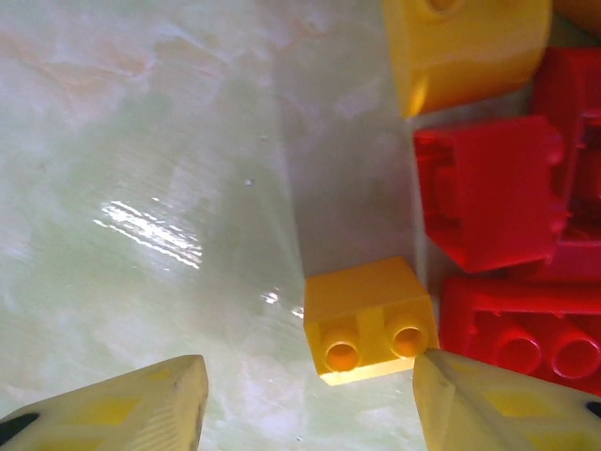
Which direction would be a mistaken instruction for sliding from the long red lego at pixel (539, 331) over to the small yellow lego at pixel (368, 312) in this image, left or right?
right
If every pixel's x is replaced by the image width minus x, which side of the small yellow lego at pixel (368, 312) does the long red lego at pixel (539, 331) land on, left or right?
left
